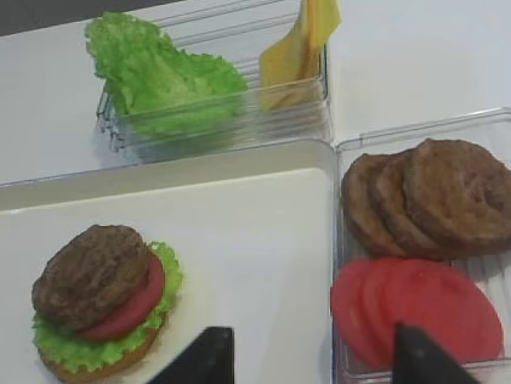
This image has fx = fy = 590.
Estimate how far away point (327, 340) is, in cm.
40.6
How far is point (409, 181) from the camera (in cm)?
39.7
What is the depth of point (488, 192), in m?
0.409
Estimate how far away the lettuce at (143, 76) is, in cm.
49.2
